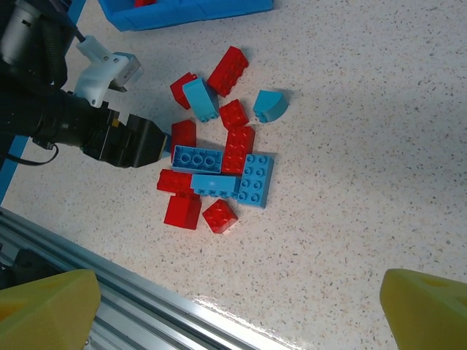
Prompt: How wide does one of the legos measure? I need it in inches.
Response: Looks like 1.3 inches.

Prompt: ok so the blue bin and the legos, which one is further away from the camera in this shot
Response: My answer is the blue bin.

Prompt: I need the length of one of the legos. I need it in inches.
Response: around 2.6 inches

